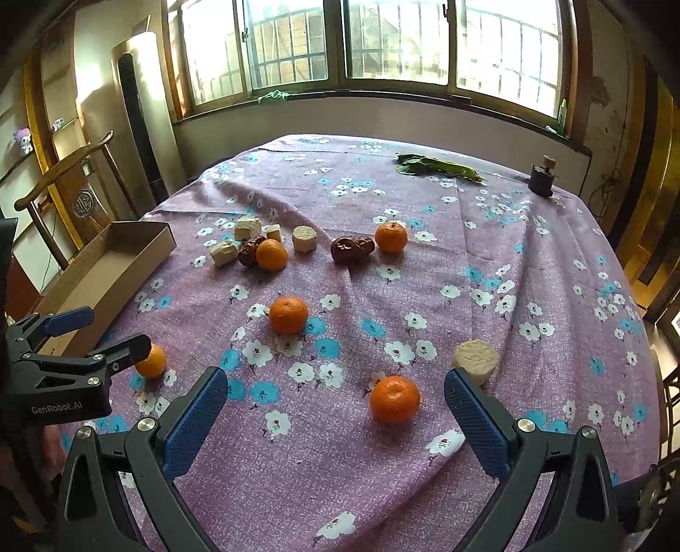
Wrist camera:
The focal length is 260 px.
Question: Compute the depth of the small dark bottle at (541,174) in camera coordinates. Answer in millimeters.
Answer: 390mm

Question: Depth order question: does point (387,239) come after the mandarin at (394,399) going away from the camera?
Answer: yes

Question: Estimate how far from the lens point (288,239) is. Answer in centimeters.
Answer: 32.2cm

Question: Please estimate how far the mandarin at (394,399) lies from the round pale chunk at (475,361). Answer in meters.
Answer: 0.066m

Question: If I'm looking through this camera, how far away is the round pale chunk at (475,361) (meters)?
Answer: 0.164m

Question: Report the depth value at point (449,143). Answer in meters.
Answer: 1.010m

